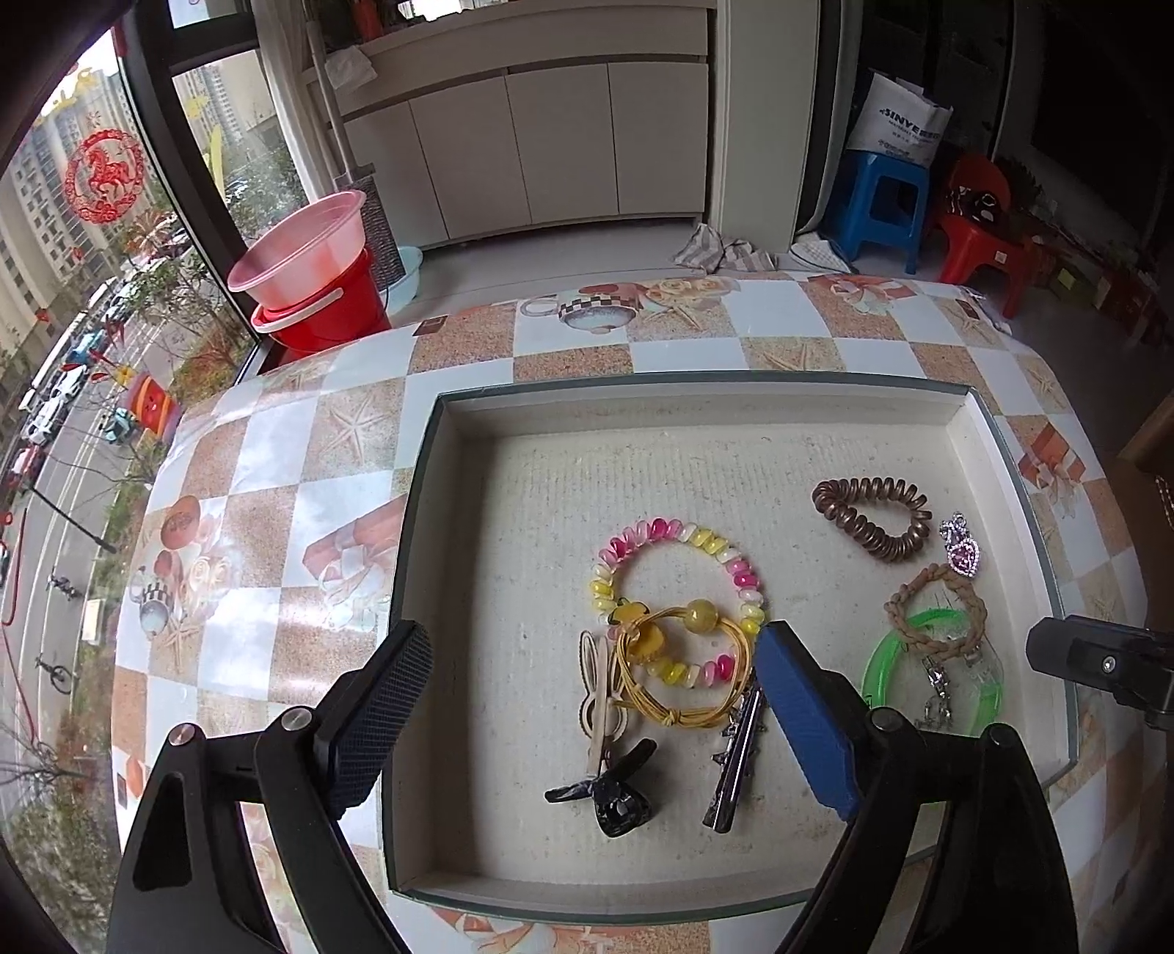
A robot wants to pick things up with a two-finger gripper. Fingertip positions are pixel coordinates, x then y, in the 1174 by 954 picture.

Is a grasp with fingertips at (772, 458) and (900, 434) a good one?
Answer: No

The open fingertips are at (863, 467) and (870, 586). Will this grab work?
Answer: Yes

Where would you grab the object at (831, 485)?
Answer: [[864, 470], [868, 582]]

